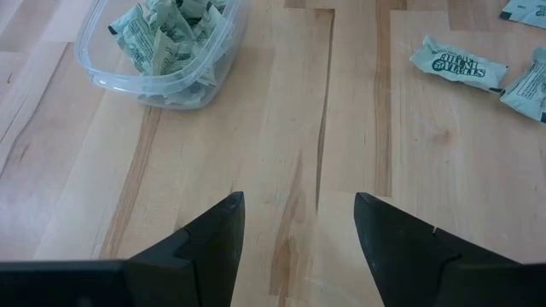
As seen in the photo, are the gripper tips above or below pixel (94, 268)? Above.
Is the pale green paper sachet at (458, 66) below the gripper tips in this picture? No.
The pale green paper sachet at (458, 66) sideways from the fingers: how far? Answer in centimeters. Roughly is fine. 12 centimeters right.
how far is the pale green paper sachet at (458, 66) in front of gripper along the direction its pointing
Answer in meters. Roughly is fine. 0.10 meters.
